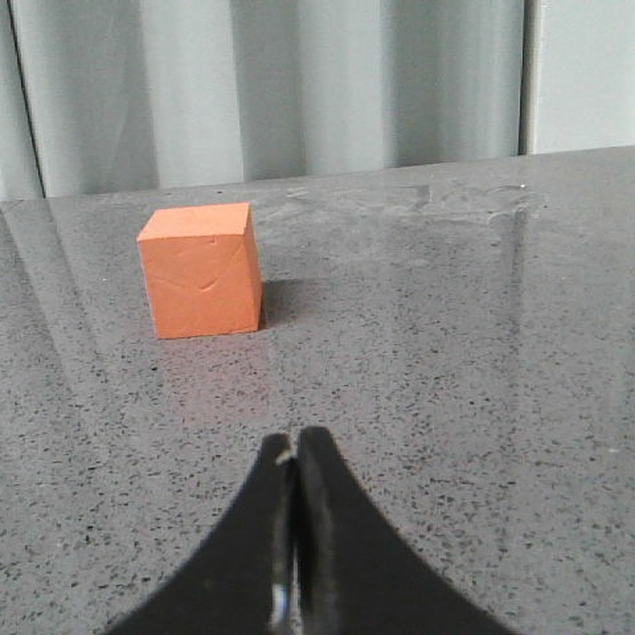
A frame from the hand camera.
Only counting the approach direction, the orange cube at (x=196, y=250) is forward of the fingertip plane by 24.8 centimeters.
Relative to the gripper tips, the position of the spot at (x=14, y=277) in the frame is higher.
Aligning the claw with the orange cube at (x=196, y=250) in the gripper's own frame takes 5.8 centimeters left and 2.8 centimeters down.
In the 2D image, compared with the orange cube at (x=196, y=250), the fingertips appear lower.
